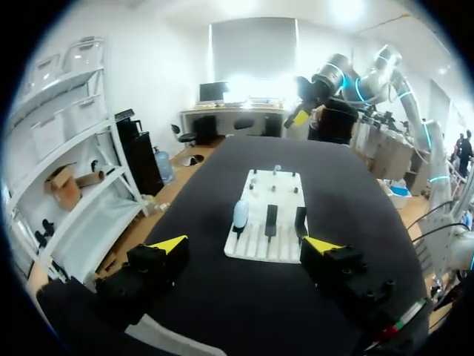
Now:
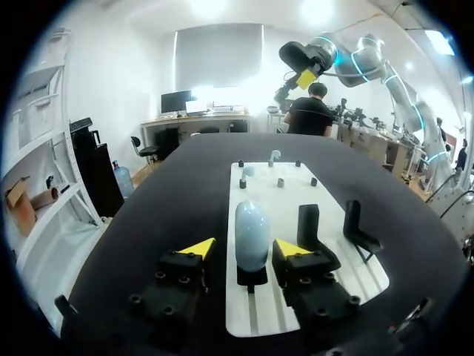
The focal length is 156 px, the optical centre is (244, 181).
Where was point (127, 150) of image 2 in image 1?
[167, 136]
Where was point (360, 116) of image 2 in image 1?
[389, 119]
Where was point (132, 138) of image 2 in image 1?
[172, 126]
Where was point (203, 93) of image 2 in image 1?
[240, 84]
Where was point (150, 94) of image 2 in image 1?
[189, 84]
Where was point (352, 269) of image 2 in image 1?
[289, 243]
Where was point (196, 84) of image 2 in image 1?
[233, 75]
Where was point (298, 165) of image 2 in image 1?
[293, 175]
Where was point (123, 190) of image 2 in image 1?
[162, 172]
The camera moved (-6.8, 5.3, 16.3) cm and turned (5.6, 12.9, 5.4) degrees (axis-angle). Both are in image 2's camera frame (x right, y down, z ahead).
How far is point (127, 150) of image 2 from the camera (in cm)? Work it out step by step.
Match in image 1: (167, 136)
Lens distortion: too large to triangulate
Depth by eye: about 162.0 cm
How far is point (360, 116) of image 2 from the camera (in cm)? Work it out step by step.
Match in image 1: (389, 119)
Lens distortion: too large to triangulate
Depth by eye: about 145.4 cm
